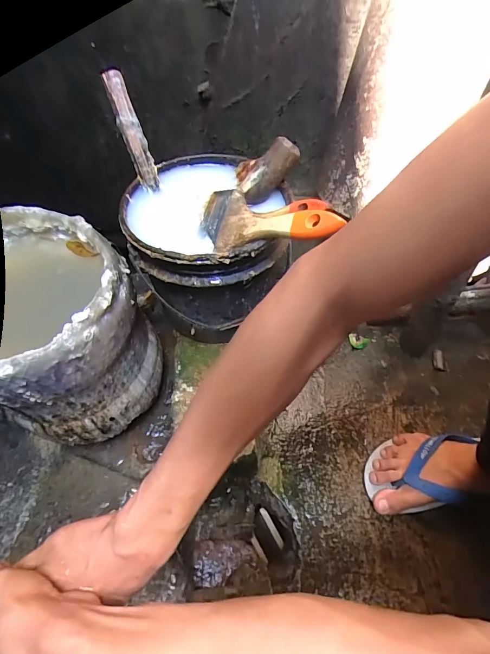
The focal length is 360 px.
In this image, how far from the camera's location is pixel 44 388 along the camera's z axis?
378 millimetres

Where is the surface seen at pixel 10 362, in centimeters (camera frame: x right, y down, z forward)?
(-22.5, 3.4, 34.2)

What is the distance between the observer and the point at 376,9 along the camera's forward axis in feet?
1.134

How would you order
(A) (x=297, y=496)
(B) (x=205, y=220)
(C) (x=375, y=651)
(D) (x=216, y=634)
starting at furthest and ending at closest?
(A) (x=297, y=496), (B) (x=205, y=220), (D) (x=216, y=634), (C) (x=375, y=651)

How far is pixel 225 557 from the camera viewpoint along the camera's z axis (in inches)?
16.91

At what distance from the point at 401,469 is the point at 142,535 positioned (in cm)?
35.5

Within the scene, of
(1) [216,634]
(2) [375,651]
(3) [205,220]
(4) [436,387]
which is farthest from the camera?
(4) [436,387]

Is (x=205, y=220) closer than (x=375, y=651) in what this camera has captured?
No

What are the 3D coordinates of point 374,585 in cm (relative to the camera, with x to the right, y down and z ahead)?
(15.7, 31.2, 43.0)

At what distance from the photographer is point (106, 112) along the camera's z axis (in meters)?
0.493

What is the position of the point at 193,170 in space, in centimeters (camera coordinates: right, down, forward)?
(-6.9, -20.9, 47.6)

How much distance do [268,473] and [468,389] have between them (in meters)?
0.362

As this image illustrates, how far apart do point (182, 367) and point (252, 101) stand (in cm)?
37.6

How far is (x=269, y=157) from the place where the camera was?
0.409 m

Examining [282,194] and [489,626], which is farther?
[282,194]

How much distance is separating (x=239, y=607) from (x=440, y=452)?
37.7 centimetres

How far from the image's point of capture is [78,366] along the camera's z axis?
0.388 m

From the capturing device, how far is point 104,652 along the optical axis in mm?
215

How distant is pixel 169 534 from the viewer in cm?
27.2

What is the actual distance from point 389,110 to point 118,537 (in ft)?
1.607

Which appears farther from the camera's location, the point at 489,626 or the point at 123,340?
the point at 123,340

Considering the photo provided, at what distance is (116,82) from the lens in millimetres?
404

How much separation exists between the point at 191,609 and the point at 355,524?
30.5 centimetres
